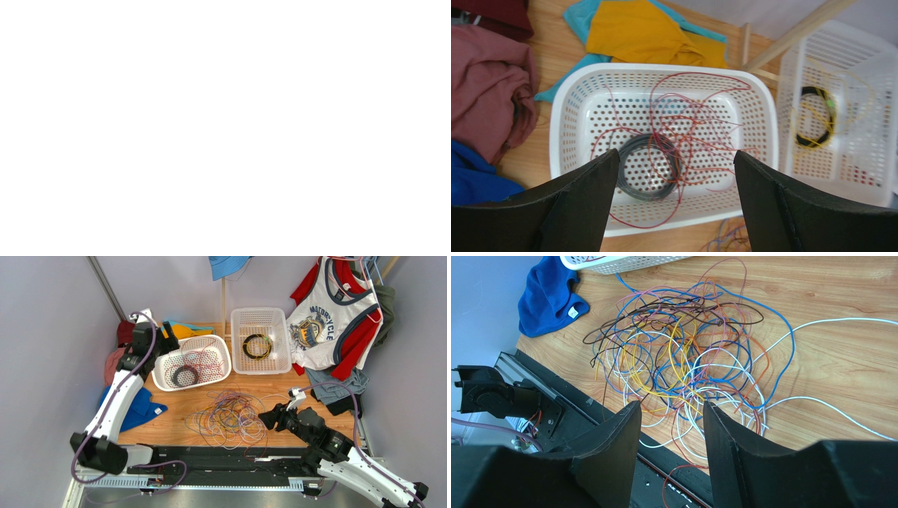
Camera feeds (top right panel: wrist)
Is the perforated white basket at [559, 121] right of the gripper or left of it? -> left
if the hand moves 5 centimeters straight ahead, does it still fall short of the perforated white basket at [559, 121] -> Yes.
